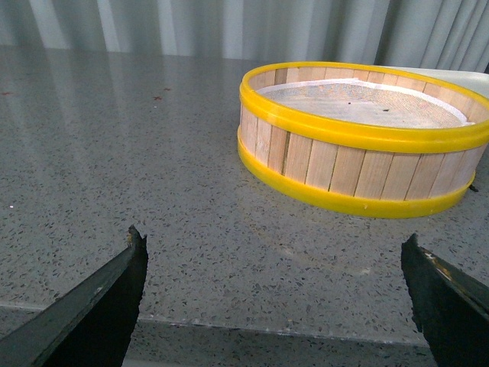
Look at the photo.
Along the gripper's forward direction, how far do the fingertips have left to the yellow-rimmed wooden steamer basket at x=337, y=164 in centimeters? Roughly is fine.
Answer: About 11 cm.
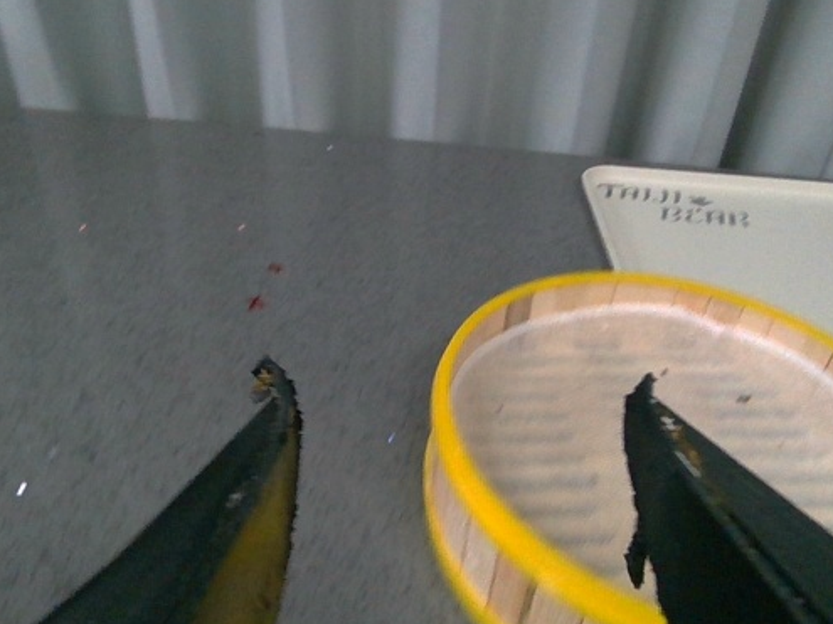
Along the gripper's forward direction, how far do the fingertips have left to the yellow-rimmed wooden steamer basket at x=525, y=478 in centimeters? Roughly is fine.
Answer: About 14 cm.
